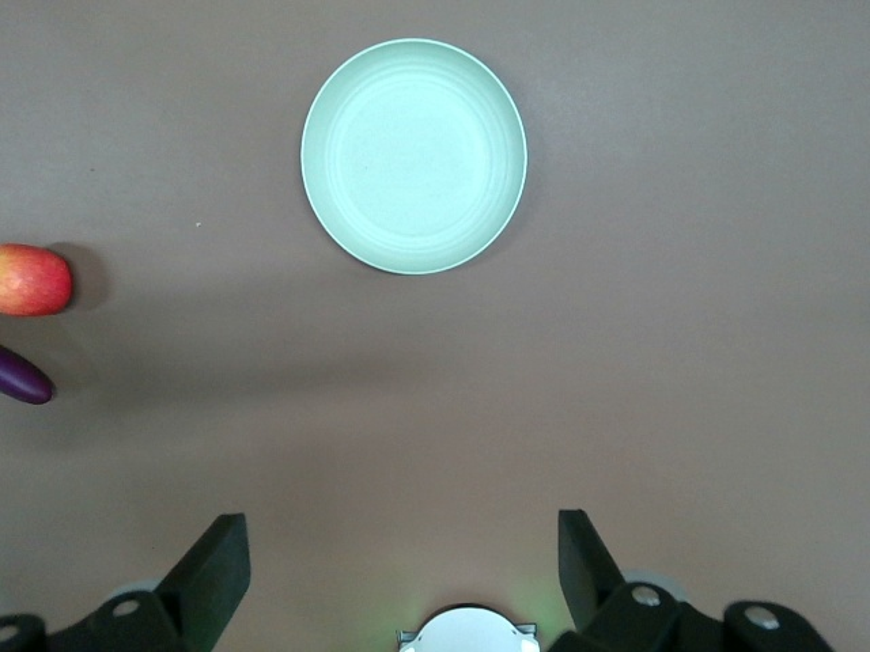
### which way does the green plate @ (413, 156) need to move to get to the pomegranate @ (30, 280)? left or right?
Left

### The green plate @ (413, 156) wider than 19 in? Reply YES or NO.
NO

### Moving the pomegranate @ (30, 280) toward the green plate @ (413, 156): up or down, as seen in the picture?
Up

